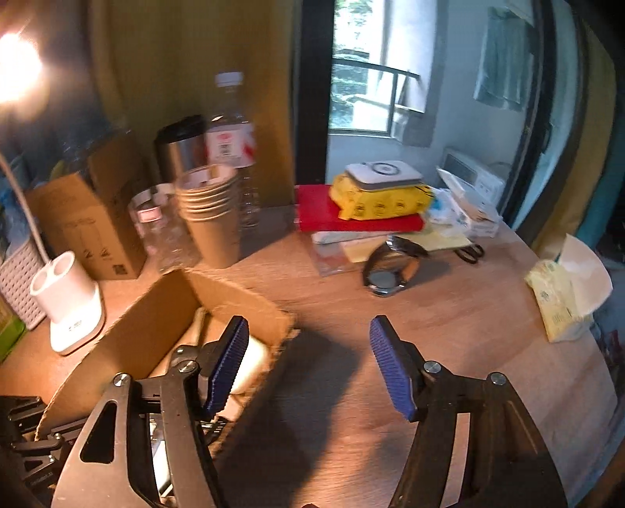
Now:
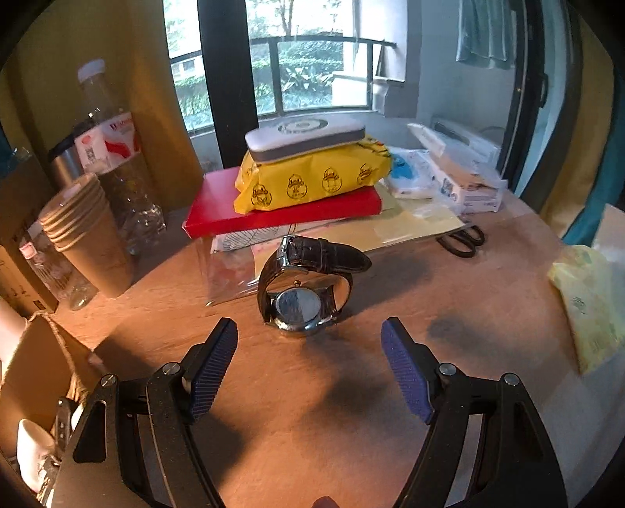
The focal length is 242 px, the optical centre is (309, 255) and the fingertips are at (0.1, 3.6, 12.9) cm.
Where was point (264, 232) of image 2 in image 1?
[352, 234]
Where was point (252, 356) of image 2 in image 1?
[356, 307]
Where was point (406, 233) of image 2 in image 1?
[436, 245]
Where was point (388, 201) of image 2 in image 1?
[426, 223]
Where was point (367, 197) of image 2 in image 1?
[417, 220]
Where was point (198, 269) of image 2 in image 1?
[303, 252]
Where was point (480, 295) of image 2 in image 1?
[480, 285]
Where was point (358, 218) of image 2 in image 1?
[409, 232]
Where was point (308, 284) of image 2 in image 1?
[385, 268]
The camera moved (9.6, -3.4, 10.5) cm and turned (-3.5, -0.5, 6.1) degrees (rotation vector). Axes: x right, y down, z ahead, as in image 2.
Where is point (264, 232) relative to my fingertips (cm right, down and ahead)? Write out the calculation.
Match in image 1: (352, 234)
Lens distortion: small
Without the rotation = (352, 234) rotated by (3.5, 0.5, -6.1) degrees = (351, 214)
Shift in x = 351 - 264 = 87 px
Pixels from centre = 351 - 309 = 42 px
Depth = (focal length · move right - pixels from centre · move ahead) / shift = (242 · 9.6 - 42 · 10.5) / 87 = (2323.2 - 441) / 87 = 1882.2 / 87 = 21.6 cm
Right of the camera = (x - centre x) · depth / focal length = (264 - 309) · 21.6 / 242 = -4.0 cm
Down from the camera = (y - centre y) · depth / focal length = (232 - 255) · 21.6 / 242 = -2.1 cm
From the fingertips = (right, down, depth) - fingertips = (-4.0, -2.1, 21.6) - (0.1, 3.6, 12.9) = (-4.1, -5.7, 8.7) cm
Between the fingers? no
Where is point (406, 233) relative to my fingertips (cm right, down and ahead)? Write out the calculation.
Match in image 1: (436, 245)
Lens distortion: too large to triangulate
Depth ≈ 20.7 cm
Right of the camera ≈ 8.9 cm
Down from the camera ≈ -2.0 cm
From the fingertips = (right, down, depth) - fingertips = (8.9, -2.0, 20.7) - (0.1, 3.6, 12.9) = (8.8, -5.6, 7.8) cm
Between the fingers? no
